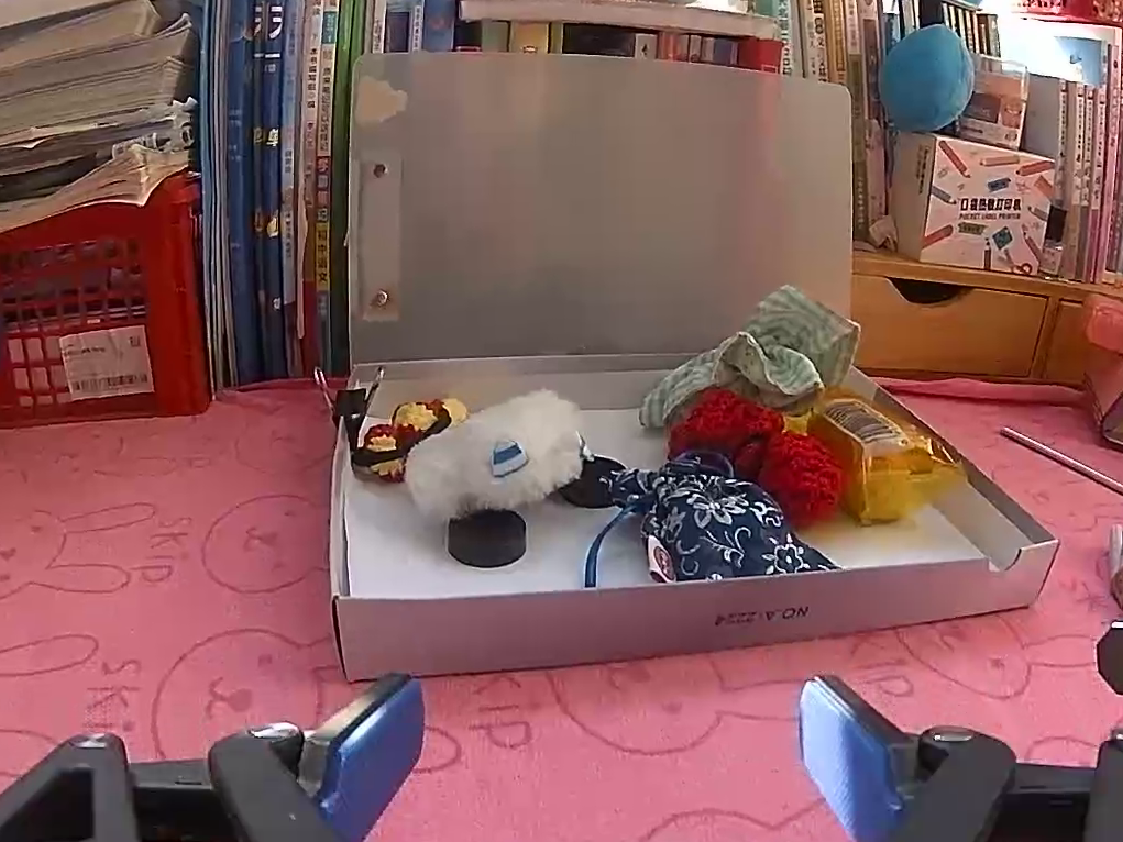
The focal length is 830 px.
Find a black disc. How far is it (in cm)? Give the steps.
Position in the image: (486, 538)
Endpoints: (446, 539), (526, 539)
Span in the image = 526 − 446 = 80 px
True span ≈ 3.3 cm
Depth = focal length × true span ÷ span in the image = 830 × 3.3 ÷ 80 = 34.2 cm
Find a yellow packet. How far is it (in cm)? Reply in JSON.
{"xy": [885, 458], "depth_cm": 36.5}
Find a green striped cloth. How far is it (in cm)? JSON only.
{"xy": [770, 359], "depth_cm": 41.2}
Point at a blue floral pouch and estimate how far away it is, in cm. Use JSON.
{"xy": [715, 524], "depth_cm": 31.6}
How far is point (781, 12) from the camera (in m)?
0.483
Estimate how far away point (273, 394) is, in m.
0.469
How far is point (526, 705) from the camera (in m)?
0.268
